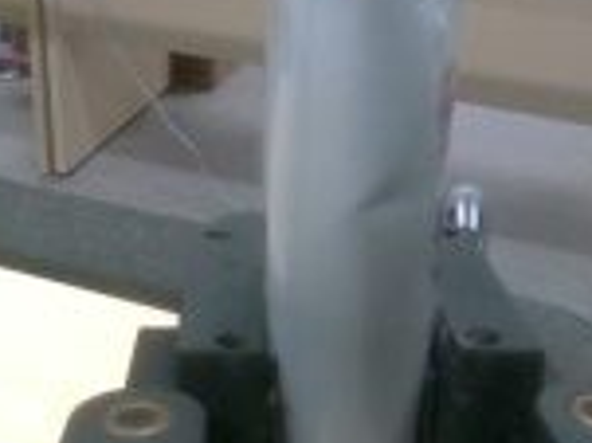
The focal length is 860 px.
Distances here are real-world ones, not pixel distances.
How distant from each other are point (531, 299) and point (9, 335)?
1.326 metres

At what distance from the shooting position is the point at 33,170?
71.72 inches

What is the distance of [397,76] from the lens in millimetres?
63

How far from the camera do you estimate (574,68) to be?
145.1cm

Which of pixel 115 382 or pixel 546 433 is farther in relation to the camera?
pixel 115 382

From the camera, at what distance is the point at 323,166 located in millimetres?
67

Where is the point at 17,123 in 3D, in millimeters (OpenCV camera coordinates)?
(-668, -235, 2006)

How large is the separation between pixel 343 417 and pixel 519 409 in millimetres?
15

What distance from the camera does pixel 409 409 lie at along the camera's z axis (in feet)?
0.250

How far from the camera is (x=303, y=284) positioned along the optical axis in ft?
0.233

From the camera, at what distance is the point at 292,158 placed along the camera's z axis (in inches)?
2.68

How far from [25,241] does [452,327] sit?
1619 mm

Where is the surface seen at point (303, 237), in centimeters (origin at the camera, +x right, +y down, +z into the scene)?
(0.1, 0.1, 7.0)

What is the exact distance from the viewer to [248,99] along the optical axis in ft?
7.281

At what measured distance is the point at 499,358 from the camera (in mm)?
74

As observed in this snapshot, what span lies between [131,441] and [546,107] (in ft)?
4.967

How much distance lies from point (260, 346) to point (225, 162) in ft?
6.081

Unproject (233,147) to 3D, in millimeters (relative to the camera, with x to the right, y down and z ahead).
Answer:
(-149, -173, 1982)

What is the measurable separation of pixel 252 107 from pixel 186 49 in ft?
1.864
